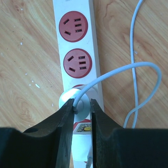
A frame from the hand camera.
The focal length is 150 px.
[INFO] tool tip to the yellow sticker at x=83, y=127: 4.0 centimetres
